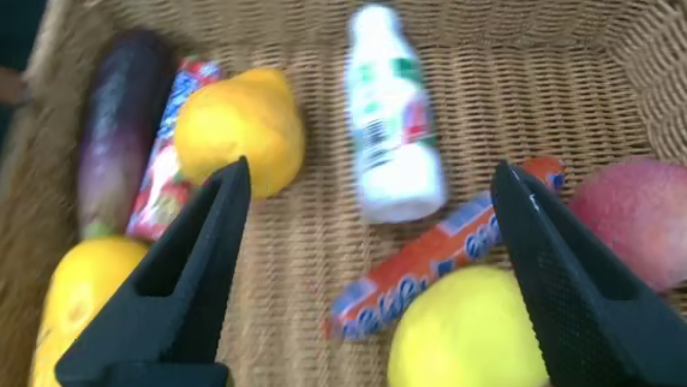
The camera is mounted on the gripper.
Q: Depth to the point at 335,61, please.
A: Looks like 28.6 centimetres.
Q: What distance separates the point at 101,326 from the camera?
A: I'd say 7.3 centimetres.
Q: 70 centimetres — is the point at 214,64 closer than that to the camera? (Y/N)
A: Y
Q: Checking: how far is the point at 239,33 from my camera right now?
A: Somewhere near 27.8 centimetres.
